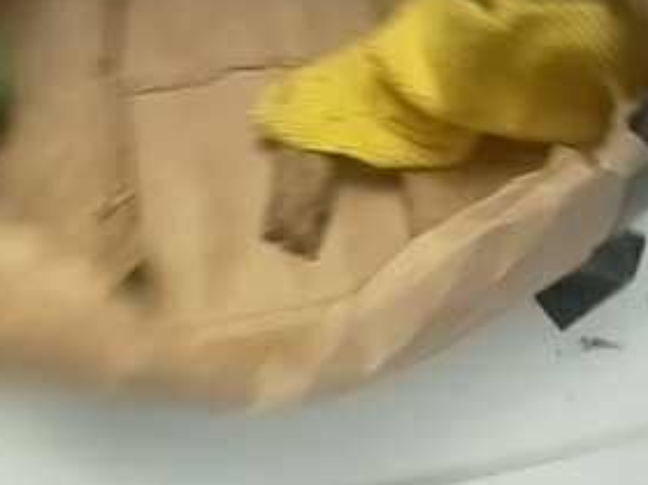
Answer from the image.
1. What is the true 3D distance from the spot at (330, 1) to the spot at (252, 374)?
Roughly 182 mm
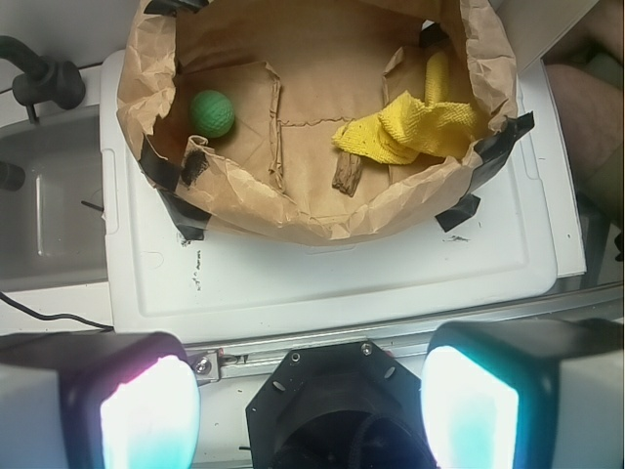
2. What is the true 3D distance from the spot at (251, 379) to the spot at (258, 317)?
Roughly 55 mm
